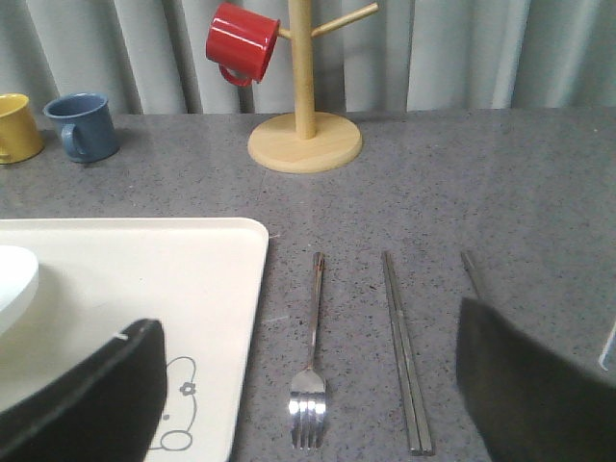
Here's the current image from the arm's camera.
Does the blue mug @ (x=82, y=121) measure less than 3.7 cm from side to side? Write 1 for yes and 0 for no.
0

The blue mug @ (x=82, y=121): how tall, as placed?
Its top is 6.4 cm up.

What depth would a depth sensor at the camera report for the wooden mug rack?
I'd say 60.2 cm.

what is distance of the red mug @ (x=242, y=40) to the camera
About 51.4 cm from the camera.

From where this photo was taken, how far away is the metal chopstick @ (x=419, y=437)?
The camera is 30.2 cm from the metal chopstick @ (x=419, y=437).

